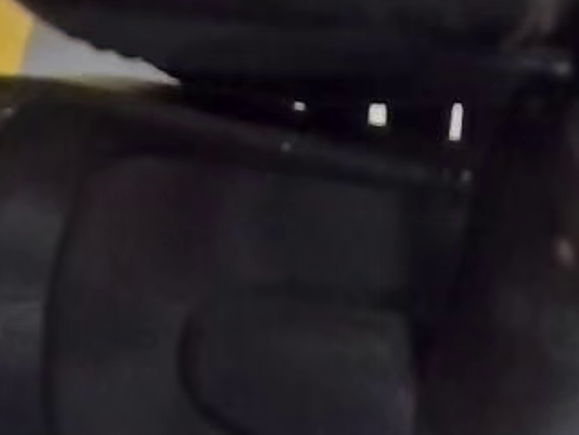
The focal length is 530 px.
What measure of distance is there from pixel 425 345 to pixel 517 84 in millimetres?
64

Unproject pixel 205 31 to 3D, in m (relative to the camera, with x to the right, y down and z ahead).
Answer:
(-0.009, -0.019, 0.059)

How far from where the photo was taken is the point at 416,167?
102 millimetres

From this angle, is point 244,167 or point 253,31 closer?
point 253,31

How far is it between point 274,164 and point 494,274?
0.178ft

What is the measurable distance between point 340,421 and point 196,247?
5.1cm

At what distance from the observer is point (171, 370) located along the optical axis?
4.89 inches

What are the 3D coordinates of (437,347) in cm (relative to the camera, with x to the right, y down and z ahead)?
(2.5, 2.2, 8.6)

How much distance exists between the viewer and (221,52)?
6.3 cm

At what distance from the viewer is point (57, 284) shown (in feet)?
0.42

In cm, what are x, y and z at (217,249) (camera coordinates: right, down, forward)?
(-1.5, 0.7, 11.8)

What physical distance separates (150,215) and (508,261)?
0.261 ft

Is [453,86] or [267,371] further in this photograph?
[267,371]

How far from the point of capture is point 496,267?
6.7 centimetres

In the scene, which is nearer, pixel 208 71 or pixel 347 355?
pixel 208 71

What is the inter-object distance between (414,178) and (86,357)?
8.6cm

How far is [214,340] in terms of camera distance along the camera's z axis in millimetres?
121

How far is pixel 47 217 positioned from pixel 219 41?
83 millimetres

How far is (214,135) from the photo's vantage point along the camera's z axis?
0.356 feet

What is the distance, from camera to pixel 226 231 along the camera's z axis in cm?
11.6

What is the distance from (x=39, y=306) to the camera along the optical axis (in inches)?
5.13
